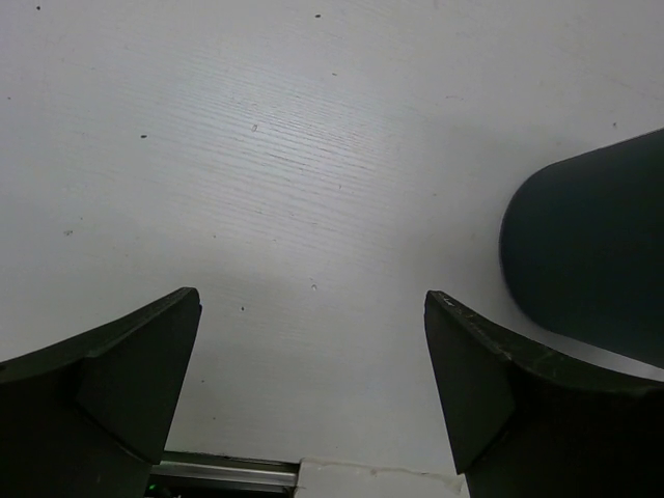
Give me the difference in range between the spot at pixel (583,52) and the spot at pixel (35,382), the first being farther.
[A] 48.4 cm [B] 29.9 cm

[B] 29.9 cm

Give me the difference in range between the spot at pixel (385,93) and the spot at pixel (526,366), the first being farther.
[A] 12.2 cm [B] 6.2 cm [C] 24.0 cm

[C] 24.0 cm

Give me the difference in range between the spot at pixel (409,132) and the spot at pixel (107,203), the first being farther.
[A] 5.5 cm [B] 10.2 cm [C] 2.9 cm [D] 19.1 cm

[A] 5.5 cm

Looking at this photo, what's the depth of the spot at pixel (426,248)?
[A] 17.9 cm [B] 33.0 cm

[B] 33.0 cm

